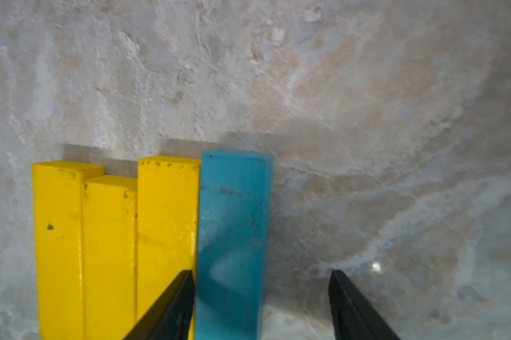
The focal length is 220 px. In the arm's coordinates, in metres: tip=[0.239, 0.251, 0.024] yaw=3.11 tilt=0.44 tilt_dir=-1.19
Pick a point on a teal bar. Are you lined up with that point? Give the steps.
Teal bar: pixel (232, 231)
Spot straight below the gripper: (265, 282)
Gap right in the image ≈ -0.014 m
Gap up in the image ≈ 0.022 m
Image right, in the arm's axes = (cos(yaw), sin(yaw)) = (cos(3.11), sin(3.11)) = (-1.000, 0.032)
Image up, in the arm's axes = (-sin(yaw), cos(yaw)) = (-0.032, -1.000)
Move = gap right × image right + gap up × image up = -0.014 × (-1.000, 0.032) + 0.022 × (-0.032, -1.000) = (0.013, -0.022) m
Target = tip + move = (0.239, 0.251) + (0.013, -0.022) = (0.252, 0.229) m
Length of the move = √(0.013² + (-0.022)²) = 0.026 m
Lined up (within 0.02 m)? 0.026 ≥ 0.02, so no
